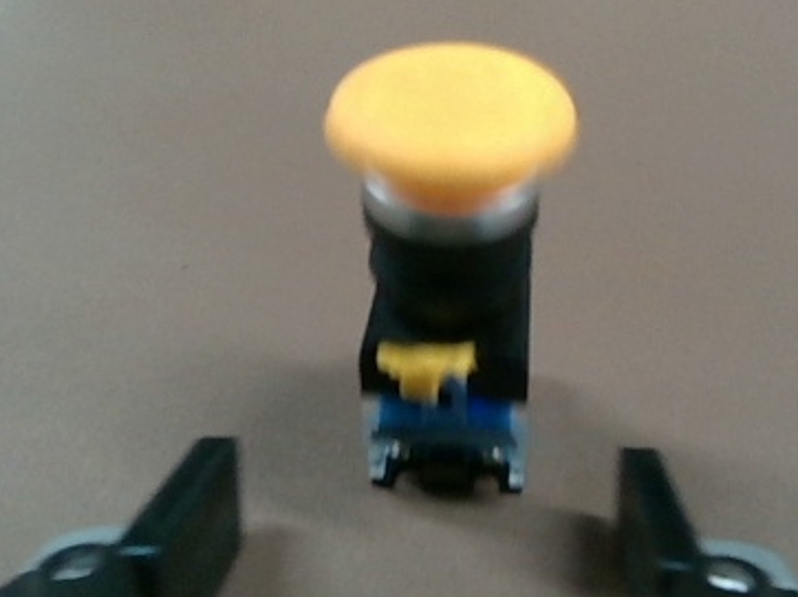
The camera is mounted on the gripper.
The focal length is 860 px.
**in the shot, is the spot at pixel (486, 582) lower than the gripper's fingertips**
Yes.

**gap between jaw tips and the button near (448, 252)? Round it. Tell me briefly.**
About 3 inches from the button near (448, 252).

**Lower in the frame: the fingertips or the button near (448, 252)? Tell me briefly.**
The fingertips are lower in the frame.

